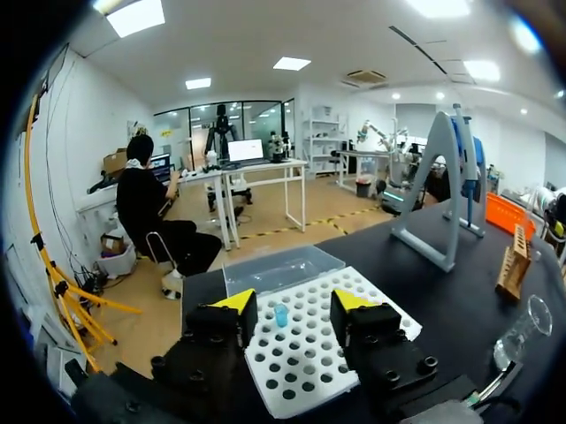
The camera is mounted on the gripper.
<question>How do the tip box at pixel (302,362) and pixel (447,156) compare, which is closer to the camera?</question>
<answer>tip box at pixel (302,362)</answer>
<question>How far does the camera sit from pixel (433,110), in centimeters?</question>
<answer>359.6</answer>
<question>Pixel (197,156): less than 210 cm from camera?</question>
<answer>Nope.</answer>
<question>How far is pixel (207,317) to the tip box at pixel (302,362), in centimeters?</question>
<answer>7.1</answer>
